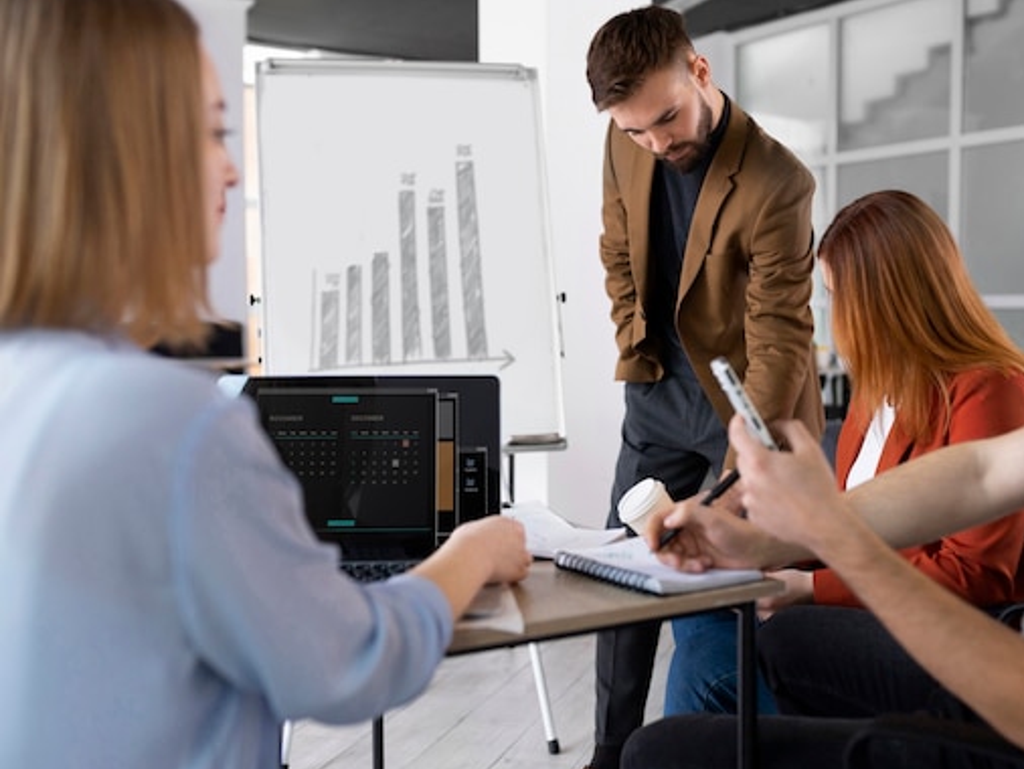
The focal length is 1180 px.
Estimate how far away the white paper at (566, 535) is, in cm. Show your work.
Opposite edges: (504, 508), (612, 542)
True size ≈ 17.3 cm
Apparent size = sqrt((612 - 504)^2 + (542 - 508)^2) = 113 px
Depth = focal length * true size / apparent size = 1180 * 17.3 / 113 = 180.7 cm
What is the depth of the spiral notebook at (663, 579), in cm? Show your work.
Opposite edges: (554, 556), (762, 578)
True size ≈ 26.6 cm
Apparent size = sqrt((762 - 554)^2 + (578 - 556)^2) = 209 px
Depth = focal length * true size / apparent size = 1180 * 26.6 / 209 = 150.2 cm
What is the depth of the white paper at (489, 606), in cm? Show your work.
Opposite edges: (456, 623), (524, 623)
True size ≈ 7.6 cm
Apparent size = 524 - 456 = 68 px
Depth = focal length * true size / apparent size = 1180 * 7.6 / 68 = 131.9 cm
